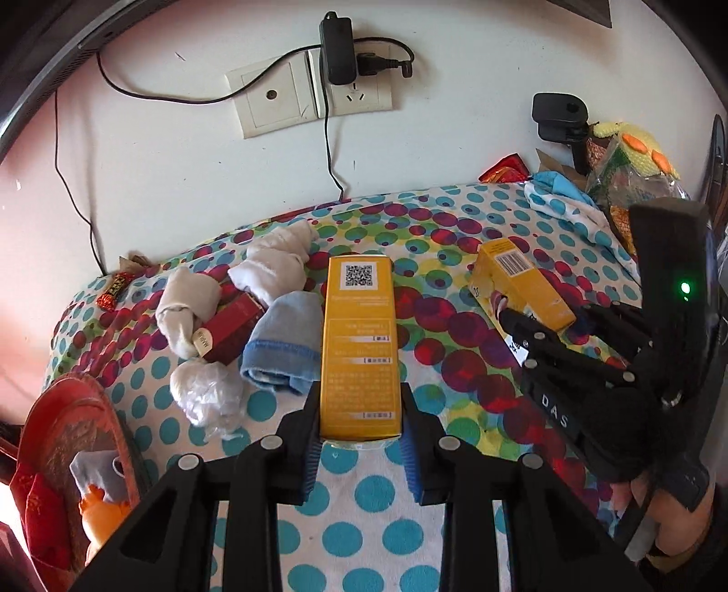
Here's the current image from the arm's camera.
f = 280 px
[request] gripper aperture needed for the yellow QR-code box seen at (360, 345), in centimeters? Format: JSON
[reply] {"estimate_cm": 3.0}
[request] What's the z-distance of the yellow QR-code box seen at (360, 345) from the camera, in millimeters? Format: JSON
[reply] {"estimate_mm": 110}
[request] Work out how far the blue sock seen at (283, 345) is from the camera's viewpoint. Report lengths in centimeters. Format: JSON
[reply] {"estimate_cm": 16.7}
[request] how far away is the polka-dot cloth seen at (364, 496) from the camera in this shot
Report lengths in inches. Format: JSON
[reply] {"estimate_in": 5.6}
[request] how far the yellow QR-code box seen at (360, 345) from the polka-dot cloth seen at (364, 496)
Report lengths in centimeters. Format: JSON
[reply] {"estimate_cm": 10.2}
